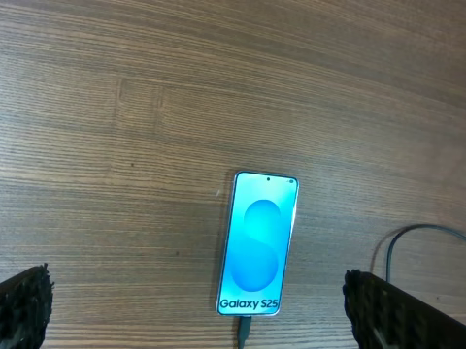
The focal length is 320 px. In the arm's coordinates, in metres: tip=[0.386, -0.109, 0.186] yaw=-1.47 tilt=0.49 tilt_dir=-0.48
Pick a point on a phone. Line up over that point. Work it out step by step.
Phone: pixel (265, 193)
Going straight down, the gripper lands at: (141, 200)
Error right in the image ≈ 0.120 m
Error up in the image ≈ 0.005 m
Image right, in the arm's axes = (cos(yaw), sin(yaw)) = (cos(-1.47), sin(-1.47)) = (0.101, -0.995)
Image up, in the arm's axes = (-sin(yaw), cos(yaw)) = (0.995, 0.101)
Move = error right × image right + error up × image up = 0.120 × (0.101, -0.995) + 0.005 × (0.995, 0.101) = (0.017, -0.119) m
New position = tip + move = (0.386, -0.109) + (0.017, -0.119) = (0.403, -0.228) m
Distance to move = √(0.017² + (-0.119)²) = 0.120 m
Lined up before moving (within 0.02 m)? 0.120 ≥ 0.02, so no
